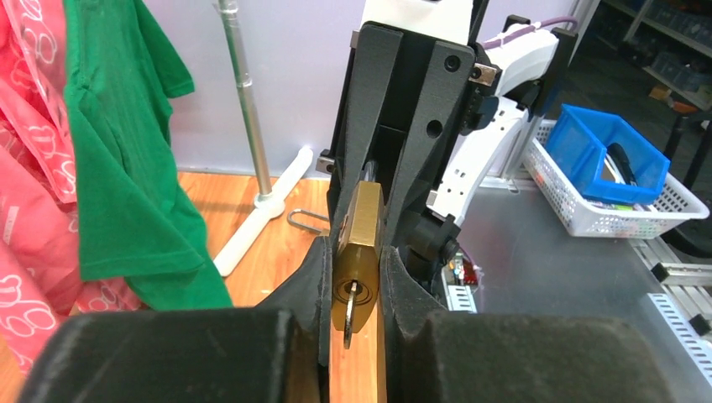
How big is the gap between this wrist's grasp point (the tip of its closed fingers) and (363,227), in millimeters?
28

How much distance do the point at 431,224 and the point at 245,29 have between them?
482mm

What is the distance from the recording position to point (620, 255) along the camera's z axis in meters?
0.722

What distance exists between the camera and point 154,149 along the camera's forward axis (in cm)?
50.3

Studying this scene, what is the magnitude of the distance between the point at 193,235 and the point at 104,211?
0.875 feet

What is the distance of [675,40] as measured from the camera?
3810 millimetres

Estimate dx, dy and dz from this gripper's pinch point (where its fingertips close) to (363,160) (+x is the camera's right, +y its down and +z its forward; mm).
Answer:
(1, -40, 27)

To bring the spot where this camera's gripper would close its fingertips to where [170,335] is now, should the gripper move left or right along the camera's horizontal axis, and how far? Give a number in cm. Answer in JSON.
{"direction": "left", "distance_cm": 1.7}

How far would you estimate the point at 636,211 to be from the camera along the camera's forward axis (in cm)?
68.1

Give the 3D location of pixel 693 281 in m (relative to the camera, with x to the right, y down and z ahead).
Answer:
(0.631, 0.146, 0.682)

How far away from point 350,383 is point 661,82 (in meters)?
4.785

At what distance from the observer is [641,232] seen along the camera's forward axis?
0.723 metres

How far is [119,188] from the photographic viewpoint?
11.79 inches

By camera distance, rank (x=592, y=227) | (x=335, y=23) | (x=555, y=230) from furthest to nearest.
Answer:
(x=555, y=230), (x=592, y=227), (x=335, y=23)

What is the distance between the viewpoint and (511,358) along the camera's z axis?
0.104 feet

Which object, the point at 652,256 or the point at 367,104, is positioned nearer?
the point at 367,104

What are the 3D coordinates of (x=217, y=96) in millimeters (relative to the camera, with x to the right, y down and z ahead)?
(-297, -224, 741)

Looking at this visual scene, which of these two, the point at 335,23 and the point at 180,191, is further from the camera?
the point at 335,23

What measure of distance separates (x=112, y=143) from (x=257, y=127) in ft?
0.974

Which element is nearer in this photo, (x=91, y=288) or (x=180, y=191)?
(x=91, y=288)

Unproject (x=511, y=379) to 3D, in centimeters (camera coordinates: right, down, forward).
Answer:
(1.3, 1.5, 3.1)

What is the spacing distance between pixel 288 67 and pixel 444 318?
740 millimetres

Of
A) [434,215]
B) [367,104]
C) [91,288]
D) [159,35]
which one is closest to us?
[367,104]

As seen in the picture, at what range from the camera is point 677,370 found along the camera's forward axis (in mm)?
550

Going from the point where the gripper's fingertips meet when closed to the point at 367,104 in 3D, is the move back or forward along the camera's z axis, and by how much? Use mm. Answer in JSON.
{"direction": "forward", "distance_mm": 31}

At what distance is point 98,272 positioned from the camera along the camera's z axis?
326 millimetres

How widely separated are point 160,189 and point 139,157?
67 millimetres
